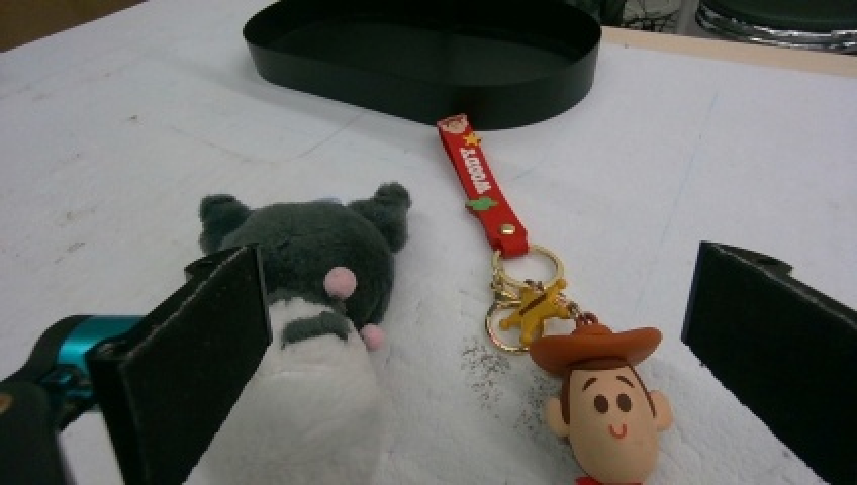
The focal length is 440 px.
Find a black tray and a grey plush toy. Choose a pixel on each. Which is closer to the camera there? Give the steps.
Black tray: at (425, 55), depth ≈ 35.8 cm
Grey plush toy: at (308, 304), depth ≈ 12.9 cm
Compare the depths: 12.9 < 35.8
Answer: grey plush toy
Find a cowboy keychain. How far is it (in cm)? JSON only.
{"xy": [605, 397], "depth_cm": 12.2}
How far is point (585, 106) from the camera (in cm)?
28.2
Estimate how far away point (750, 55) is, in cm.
34.8
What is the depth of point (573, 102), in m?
0.278
